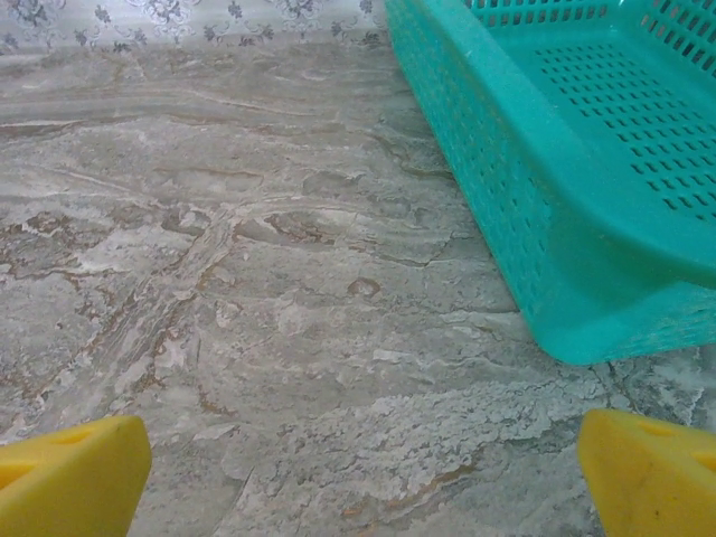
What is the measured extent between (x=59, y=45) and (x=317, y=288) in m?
0.36

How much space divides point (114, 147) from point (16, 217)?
0.233 ft

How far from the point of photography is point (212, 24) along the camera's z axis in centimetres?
38.8

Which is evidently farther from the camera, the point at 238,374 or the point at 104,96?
the point at 104,96

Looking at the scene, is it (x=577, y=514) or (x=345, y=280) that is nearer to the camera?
(x=577, y=514)

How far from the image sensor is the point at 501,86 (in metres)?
0.11

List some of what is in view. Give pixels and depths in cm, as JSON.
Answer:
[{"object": "teal basket", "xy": [481, 168], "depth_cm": 18.0}]

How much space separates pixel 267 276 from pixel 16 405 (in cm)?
10.9

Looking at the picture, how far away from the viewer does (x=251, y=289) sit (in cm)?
20.2

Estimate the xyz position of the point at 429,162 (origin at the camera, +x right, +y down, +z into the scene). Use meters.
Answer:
(0.042, -0.064, 0.261)

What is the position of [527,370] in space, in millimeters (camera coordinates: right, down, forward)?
(67, 41, 174)

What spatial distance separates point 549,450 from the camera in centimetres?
15.4

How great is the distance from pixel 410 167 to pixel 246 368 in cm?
15.0

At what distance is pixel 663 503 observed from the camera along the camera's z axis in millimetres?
70

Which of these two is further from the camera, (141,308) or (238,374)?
(141,308)

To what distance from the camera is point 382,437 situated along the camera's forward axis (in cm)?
15.8

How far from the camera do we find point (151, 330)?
18.8cm

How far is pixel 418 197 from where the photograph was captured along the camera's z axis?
0.792 ft
